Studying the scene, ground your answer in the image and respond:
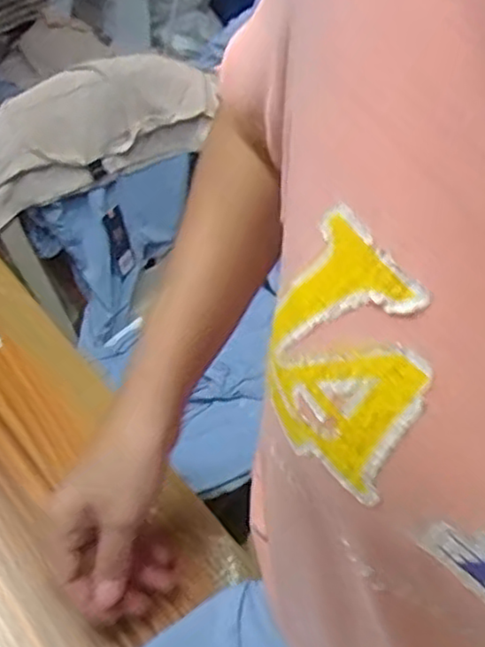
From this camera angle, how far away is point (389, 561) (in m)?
0.19

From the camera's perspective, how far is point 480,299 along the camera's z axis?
0.15 meters

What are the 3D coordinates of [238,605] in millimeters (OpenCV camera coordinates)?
(-2, 160, 376)

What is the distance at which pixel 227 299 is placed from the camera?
0.40 meters

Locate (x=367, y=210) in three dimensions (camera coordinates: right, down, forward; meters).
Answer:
(0.031, -0.028, 0.174)

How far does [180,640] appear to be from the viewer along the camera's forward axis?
0.36 metres

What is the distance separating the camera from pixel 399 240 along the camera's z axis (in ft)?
0.55

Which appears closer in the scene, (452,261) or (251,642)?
(452,261)

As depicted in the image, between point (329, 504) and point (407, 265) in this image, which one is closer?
point (407, 265)

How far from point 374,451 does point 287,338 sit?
0.04m

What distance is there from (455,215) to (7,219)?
948mm

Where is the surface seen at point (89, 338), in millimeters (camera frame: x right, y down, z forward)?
(-256, 28, 1158)

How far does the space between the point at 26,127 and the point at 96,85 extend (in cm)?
12.8

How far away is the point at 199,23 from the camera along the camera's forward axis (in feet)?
6.44

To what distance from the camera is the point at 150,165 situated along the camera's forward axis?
1.15 metres

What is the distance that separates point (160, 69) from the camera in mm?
1107

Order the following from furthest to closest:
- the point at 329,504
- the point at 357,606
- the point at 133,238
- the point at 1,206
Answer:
the point at 133,238, the point at 1,206, the point at 357,606, the point at 329,504

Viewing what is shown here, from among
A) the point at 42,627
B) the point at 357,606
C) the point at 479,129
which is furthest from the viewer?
the point at 42,627

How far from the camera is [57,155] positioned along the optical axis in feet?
3.44

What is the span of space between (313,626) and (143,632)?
0.467ft

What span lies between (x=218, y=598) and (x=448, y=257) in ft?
0.94

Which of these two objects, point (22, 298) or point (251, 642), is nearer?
point (251, 642)

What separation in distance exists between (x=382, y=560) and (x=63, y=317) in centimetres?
107.6
